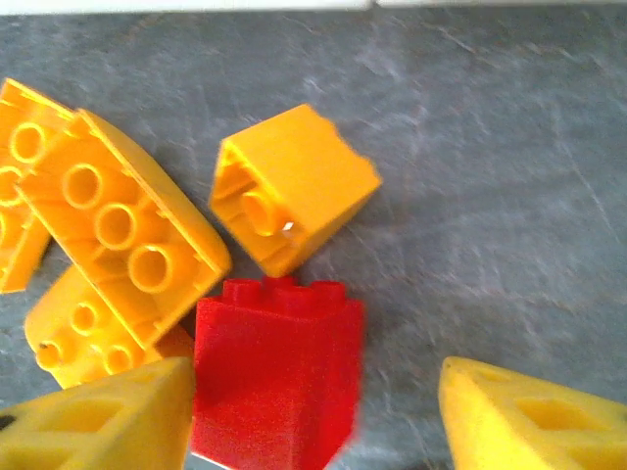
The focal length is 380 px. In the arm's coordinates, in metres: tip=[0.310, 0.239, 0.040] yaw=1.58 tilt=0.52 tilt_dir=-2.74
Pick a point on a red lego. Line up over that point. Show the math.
Red lego: pixel (274, 377)
Spot straight below the gripper: (319, 375)
Error right in the image ≈ -0.008 m
Error up in the image ≈ 0.002 m
Image right, in the arm's axes = (cos(yaw), sin(yaw)) = (cos(1.58), sin(1.58)) = (-0.009, 1.000)
Image up, in the arm's axes = (-sin(yaw), cos(yaw)) = (-1.000, -0.009)
Move = error right × image right + error up × image up = -0.008 × (-0.009, 1.000) + 0.002 × (-1.000, -0.009) = (-0.002, -0.008) m
New position = tip + move = (0.310, 0.239) + (-0.002, -0.008) = (0.308, 0.231) m
Length of the move = √((-0.002)² + (-0.008)²) = 0.008 m
Lined up before the move (within 0.02 m)? 0.008 < 0.02, so yes
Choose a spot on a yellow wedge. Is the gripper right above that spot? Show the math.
Yellow wedge: pixel (294, 186)
Spot straight below the gripper: (319, 375)
Error right in the image ≈ -0.006 m
Error up in the image ≈ 0.046 m
Image right, in the arm's axes = (cos(yaw), sin(yaw)) = (cos(1.58), sin(1.58)) = (-0.009, 1.000)
Image up, in the arm's axes = (-sin(yaw), cos(yaw)) = (-1.000, -0.009)
Move = error right × image right + error up × image up = -0.006 × (-0.009, 1.000) + 0.046 × (-1.000, -0.009) = (-0.046, -0.006) m
New position = tip + move = (0.310, 0.239) + (-0.046, -0.006) = (0.264, 0.233) m
Length of the move = √((-0.046)² + (-0.006)²) = 0.046 m
Lined up (within 0.02 m)? 0.046 ≥ 0.02, so no
